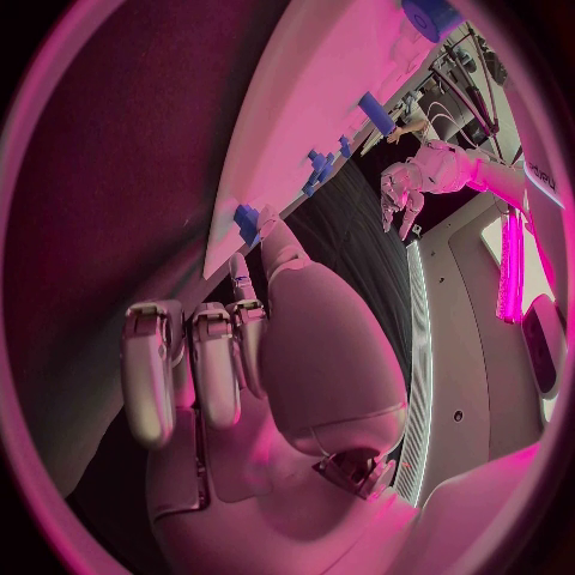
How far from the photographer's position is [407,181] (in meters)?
0.284

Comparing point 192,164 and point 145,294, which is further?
point 145,294

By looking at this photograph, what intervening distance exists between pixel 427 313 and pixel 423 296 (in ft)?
0.796

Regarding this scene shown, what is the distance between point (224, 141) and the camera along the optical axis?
2.54 inches

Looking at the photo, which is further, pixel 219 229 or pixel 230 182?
pixel 219 229

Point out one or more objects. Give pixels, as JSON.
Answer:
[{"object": "small blue peg", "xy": [248, 223]}]

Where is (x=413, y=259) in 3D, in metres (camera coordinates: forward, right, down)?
(2.048, 2.071, -0.356)

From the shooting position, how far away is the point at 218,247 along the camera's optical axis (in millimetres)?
148

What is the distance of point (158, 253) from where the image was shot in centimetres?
7.8

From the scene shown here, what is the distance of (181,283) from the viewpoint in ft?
0.445

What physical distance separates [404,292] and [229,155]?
2.135m

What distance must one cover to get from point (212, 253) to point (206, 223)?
0.040 meters

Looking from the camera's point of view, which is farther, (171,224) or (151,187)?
(171,224)

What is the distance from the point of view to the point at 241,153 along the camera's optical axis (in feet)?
0.231

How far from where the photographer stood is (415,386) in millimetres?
1110

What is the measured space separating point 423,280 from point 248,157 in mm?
2568

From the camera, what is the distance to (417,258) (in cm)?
201.0

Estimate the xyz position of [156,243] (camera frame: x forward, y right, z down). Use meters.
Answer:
(0.071, -0.070, -0.019)
